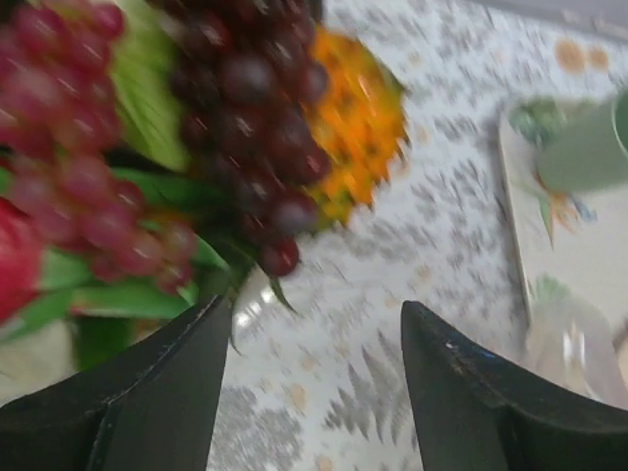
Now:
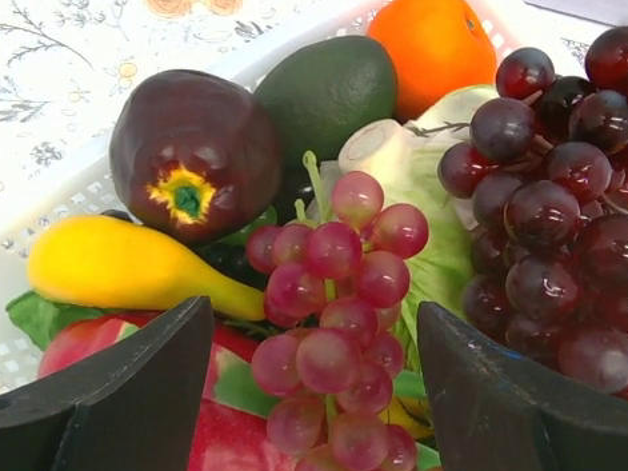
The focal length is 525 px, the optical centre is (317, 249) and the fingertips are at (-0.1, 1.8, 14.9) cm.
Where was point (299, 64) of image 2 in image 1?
out of view
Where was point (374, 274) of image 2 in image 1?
[82, 50]
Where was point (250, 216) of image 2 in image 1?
out of view
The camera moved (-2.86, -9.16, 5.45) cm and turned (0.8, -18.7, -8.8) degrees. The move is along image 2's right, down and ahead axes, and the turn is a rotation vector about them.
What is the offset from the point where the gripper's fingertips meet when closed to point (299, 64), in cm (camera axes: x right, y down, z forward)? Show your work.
Same point in image 1: out of view, so can't triangulate
Depth: about 24.6 cm
Right of the camera = (x - centre x) * depth / focal length = (299 - 317) * 24.6 / 525 = -0.8 cm
Down from the camera = (y - centre y) * depth / focal length = (64 - 249) * 24.6 / 525 = -8.7 cm
Offset = (right, down, depth) - fingertips = (-0.8, -8.7, 24.6) - (-0.1, 1.8, 14.9) = (-0.7, -10.5, 9.7) cm
Between the fingers? no
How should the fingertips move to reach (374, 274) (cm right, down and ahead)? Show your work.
Same point in image 1: (82, 50)
Lens distortion: small
With the camera's turn undone = (82, 50) rotated by (-0.8, 18.7, 8.8) degrees = (296, 55)
Parallax in y = 55 - 274 = -219 px
Pixels from centre = 55 - 249 = -194 px
Depth = (focal length * move down - pixels from centre * move ahead) / parallax = (525 * (-9.16) - (-194) * 5.45) / (-219) = (-4809 - (-1057.3)) / (-219) = -3751.7 / (-219) = 17.1 cm
Right of the camera = (x - centre x) * depth / focal length = (374 - 317) * 17.1 / 525 = 1.9 cm
Down from the camera = (y - centre y) * depth / focal length = (274 - 249) * 17.1 / 525 = 0.8 cm
Offset = (right, down, depth) - fingertips = (1.9, 0.8, 17.1) - (-0.1, 1.8, 14.9) = (2.0, -1.0, 2.2) cm
Between the fingers? no
